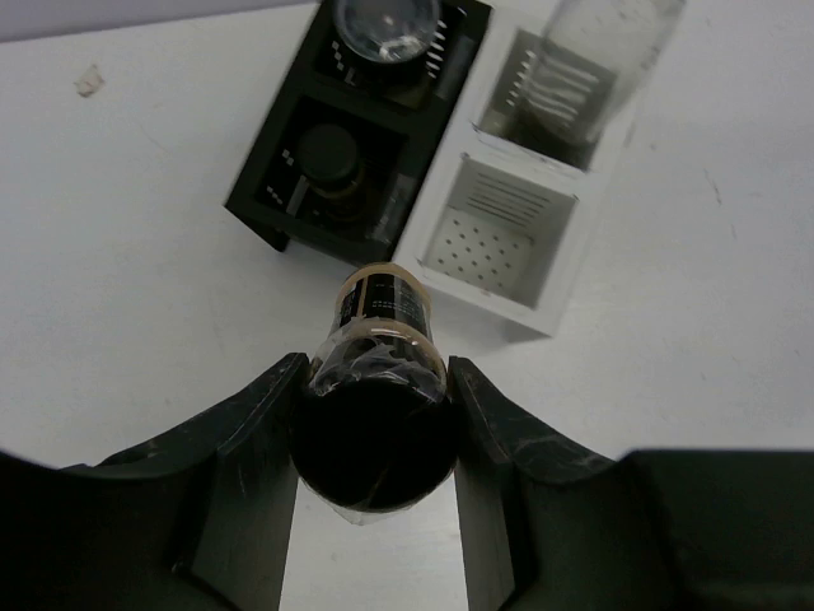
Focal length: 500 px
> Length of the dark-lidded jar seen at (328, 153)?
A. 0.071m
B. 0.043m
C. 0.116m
A
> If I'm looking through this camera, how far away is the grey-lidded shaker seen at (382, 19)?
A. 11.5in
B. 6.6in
A
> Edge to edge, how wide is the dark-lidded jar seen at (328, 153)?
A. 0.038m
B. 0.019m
A
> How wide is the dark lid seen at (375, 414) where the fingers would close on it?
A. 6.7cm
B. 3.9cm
B
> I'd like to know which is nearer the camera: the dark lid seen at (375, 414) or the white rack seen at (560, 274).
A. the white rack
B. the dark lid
B
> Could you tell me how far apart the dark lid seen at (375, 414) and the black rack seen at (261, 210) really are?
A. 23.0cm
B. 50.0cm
A
